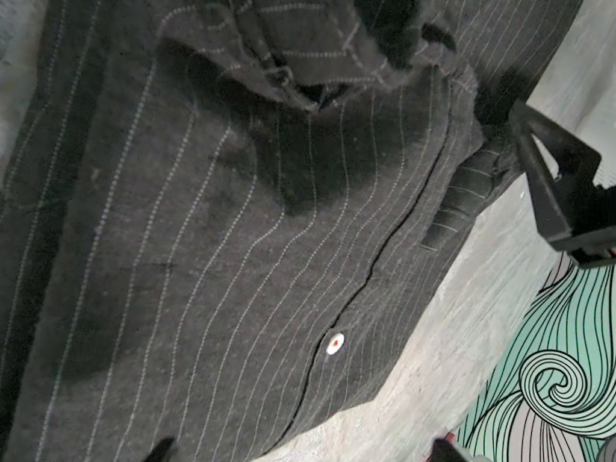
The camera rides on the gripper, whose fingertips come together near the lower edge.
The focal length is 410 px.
left-right and up-down from the gripper's centerline to the striped cloth at (306, 20): right 1 millimeter and up 85 millimeters
fingertips to the striped cloth at (306, 20) along approach axis: 26 millimeters
